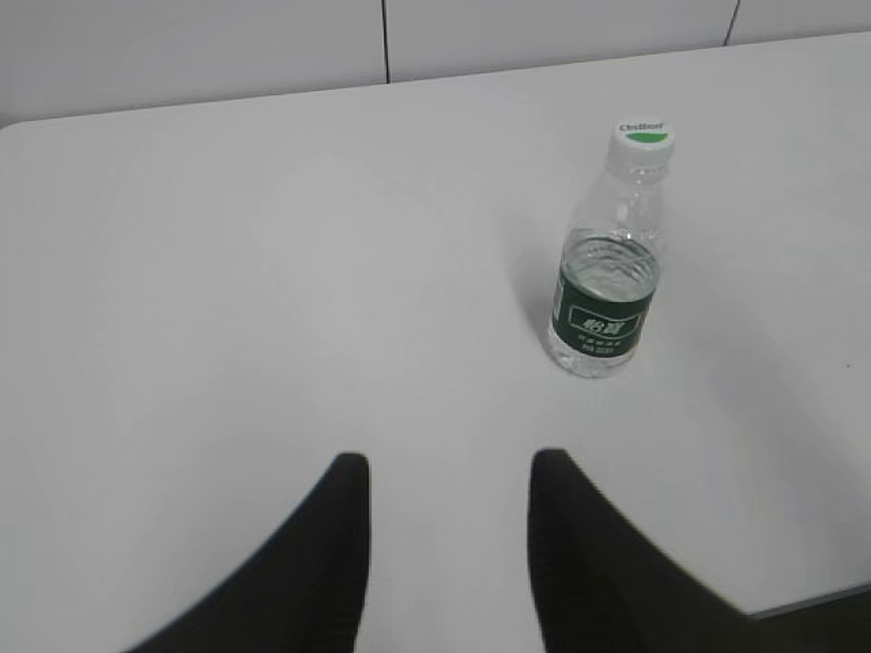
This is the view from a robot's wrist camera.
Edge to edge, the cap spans 3.0 cm.
